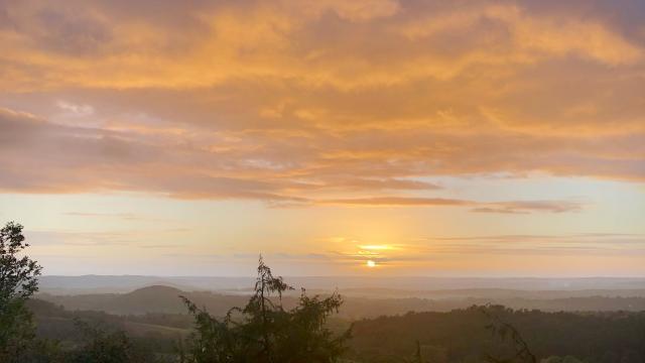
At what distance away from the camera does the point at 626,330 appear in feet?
251

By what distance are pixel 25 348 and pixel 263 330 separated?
2322cm

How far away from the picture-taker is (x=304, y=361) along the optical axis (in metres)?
15.3

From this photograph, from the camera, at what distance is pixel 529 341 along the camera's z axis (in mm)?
79000

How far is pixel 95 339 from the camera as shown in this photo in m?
30.9

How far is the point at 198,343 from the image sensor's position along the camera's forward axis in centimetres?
1645

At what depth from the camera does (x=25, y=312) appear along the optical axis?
3098cm

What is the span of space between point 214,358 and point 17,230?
20.4 m

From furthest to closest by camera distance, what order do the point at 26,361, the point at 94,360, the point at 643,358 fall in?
the point at 643,358 > the point at 26,361 > the point at 94,360

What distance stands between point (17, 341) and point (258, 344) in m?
23.2

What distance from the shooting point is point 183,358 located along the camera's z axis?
1559 centimetres

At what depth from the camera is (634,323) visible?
79.1 metres

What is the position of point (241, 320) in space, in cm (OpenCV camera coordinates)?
(-231, 394, 1709)

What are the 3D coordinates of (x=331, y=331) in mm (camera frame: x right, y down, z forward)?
(235, 4099, 16469)

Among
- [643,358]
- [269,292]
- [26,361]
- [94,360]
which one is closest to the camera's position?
[269,292]

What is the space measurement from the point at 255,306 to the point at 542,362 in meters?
47.2

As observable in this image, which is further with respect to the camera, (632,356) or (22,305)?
(632,356)

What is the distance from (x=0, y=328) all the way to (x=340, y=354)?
20.7 meters

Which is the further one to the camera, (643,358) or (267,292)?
(643,358)

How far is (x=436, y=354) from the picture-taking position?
247 ft

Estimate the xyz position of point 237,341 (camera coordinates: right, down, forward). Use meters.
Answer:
(-2.13, 4.00, 15.06)

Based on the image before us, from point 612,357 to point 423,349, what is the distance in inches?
865

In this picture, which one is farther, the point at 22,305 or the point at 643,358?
the point at 643,358
